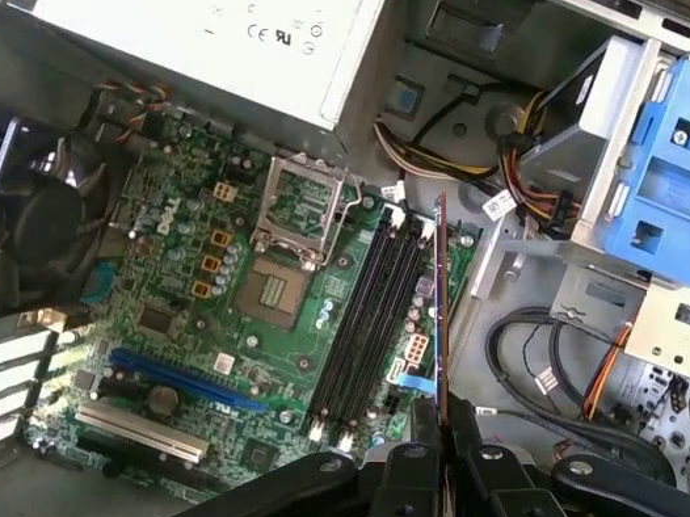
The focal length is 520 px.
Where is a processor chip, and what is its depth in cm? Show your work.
Location: (272, 291)
Edge pixels: (245, 283), (301, 302)
Apparent size = sqrt((301 - 245)**2 + (302 - 283)**2) = 59 px
True size ~ 4.0 cm
Depth = focal length * true size / apparent size = 520 * 4.0 / 59 = 35.3 cm
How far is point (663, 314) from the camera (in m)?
0.213
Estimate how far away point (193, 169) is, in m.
0.348
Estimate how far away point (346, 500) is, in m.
0.101
